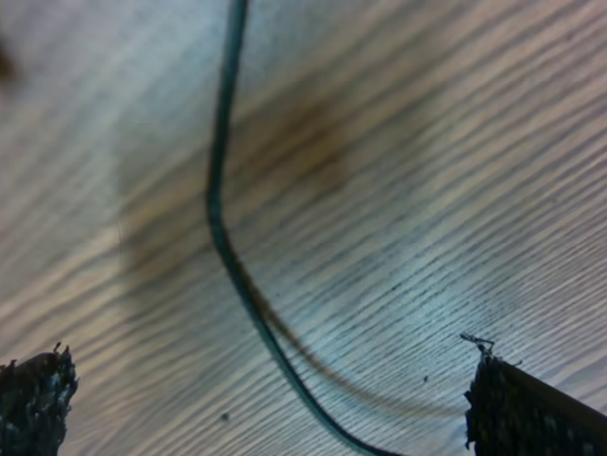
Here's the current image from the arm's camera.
What's the distance to the spot at 374,362 from the camera position? -> 0.172m
What's the distance to the spot at 292,289 from the camera position? -> 0.158m
What's the distance to the spot at 32,32 from the camera position? -> 0.121m
